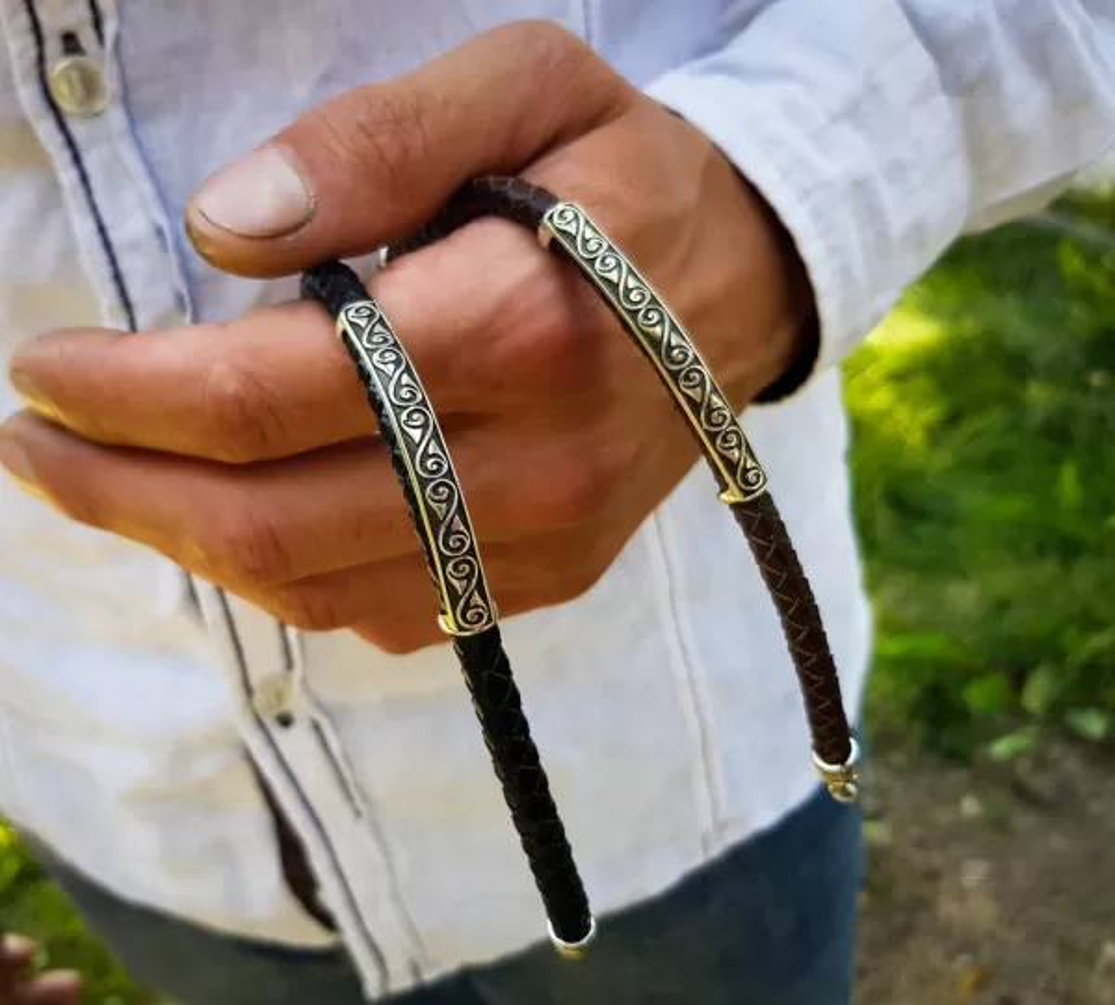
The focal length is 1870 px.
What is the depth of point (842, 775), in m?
0.297
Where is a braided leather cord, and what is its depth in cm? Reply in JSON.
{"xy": [482, 675], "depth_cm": 26.2}
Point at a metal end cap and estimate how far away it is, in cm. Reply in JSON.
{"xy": [840, 775], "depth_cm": 29.7}
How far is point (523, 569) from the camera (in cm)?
30.3
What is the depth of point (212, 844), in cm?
37.5
